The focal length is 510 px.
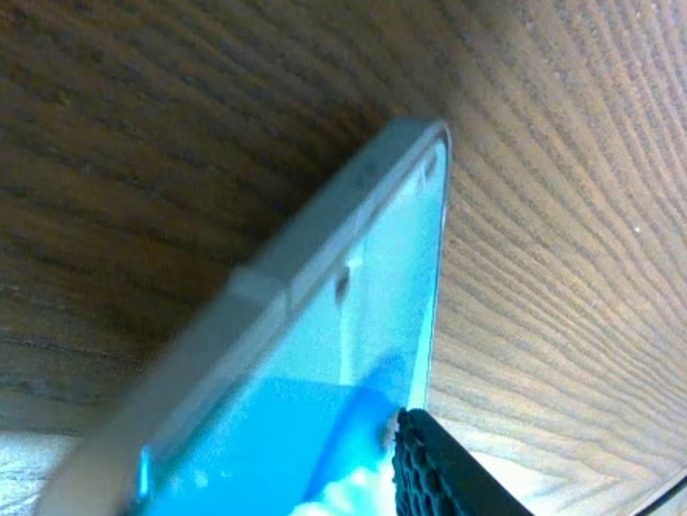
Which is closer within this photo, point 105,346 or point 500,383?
point 105,346

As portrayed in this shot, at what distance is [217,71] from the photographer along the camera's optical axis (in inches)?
2.41

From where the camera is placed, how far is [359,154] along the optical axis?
79 mm

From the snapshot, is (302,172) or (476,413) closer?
(302,172)

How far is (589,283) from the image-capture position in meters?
0.148

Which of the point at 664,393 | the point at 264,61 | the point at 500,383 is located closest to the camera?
the point at 264,61

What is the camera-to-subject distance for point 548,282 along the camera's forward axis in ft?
0.443

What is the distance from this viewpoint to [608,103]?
108mm

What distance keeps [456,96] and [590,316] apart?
0.105 meters

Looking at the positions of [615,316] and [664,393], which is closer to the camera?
[615,316]

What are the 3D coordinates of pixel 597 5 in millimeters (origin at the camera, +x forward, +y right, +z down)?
(91, 43, -43)

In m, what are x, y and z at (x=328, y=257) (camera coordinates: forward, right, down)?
(0.076, -0.002, 0.000)

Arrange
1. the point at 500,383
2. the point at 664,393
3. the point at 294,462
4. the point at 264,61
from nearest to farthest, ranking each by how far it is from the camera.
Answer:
the point at 264,61
the point at 294,462
the point at 500,383
the point at 664,393

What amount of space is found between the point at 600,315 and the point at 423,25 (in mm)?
124

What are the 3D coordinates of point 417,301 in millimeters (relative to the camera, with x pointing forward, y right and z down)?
(101, 14, 8)

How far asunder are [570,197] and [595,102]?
0.022m

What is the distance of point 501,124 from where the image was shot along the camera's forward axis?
9.4 centimetres

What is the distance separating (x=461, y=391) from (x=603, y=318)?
58 mm

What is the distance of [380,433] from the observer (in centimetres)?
11.4

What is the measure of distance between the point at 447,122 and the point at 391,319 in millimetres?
36

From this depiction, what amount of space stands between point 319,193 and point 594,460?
0.801 feet

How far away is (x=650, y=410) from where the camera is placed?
0.260 meters

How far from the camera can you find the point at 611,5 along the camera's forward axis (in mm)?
93
